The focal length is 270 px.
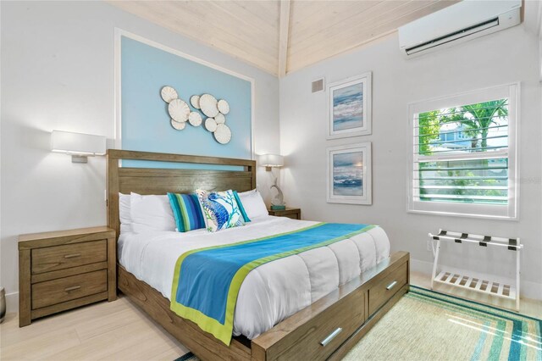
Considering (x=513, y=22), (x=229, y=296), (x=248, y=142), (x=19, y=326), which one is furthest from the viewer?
(x=248, y=142)

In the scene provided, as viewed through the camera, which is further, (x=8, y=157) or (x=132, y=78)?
(x=132, y=78)

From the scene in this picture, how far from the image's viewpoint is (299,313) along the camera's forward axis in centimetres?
143

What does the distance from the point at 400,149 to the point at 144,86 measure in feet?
10.2

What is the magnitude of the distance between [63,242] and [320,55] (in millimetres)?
3843

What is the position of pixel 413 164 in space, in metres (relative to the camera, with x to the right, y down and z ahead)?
(1.68, -0.18, 3.20)

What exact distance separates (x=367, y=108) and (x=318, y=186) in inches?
51.9

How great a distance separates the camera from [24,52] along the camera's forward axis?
237 cm

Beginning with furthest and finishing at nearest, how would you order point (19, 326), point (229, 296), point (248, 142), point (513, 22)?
point (248, 142)
point (513, 22)
point (19, 326)
point (229, 296)

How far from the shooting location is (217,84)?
12.4ft

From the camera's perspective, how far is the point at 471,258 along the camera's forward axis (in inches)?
110

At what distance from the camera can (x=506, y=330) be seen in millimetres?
1944

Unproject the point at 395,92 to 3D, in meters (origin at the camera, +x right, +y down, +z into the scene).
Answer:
(1.53, -1.08, 3.35)

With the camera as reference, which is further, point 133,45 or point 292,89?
point 292,89

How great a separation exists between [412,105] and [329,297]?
2617 millimetres

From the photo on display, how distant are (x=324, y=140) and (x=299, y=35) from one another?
5.04 feet

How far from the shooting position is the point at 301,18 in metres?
3.64

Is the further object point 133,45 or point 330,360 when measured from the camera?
point 133,45

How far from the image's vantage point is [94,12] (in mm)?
2742

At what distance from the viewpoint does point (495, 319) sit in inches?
82.1

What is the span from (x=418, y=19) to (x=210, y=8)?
240 cm

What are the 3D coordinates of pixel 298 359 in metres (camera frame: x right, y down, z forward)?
(0.13, 0.86, 1.31)

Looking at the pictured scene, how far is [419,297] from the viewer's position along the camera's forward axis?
8.11 ft
